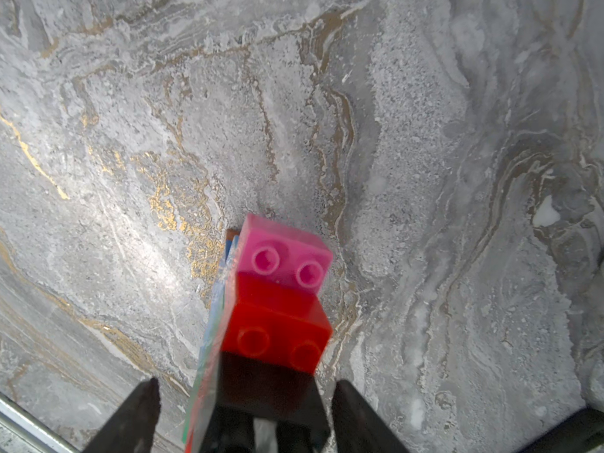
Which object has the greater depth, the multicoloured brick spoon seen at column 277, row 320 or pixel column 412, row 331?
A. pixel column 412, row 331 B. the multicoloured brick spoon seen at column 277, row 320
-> A
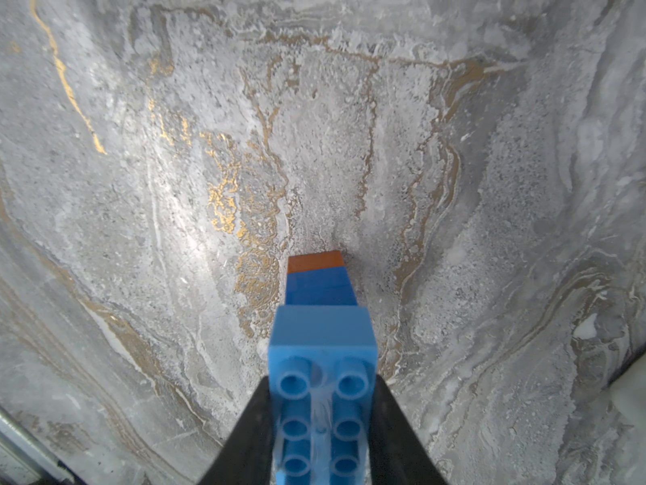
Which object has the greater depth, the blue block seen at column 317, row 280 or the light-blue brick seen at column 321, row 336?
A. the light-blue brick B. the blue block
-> B
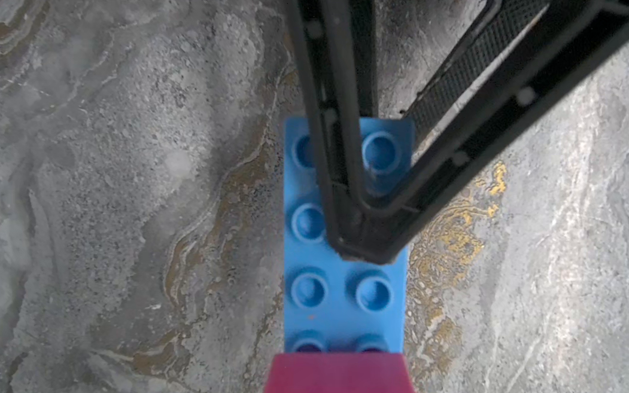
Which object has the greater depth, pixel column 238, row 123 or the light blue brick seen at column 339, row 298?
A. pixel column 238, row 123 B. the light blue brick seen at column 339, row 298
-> A
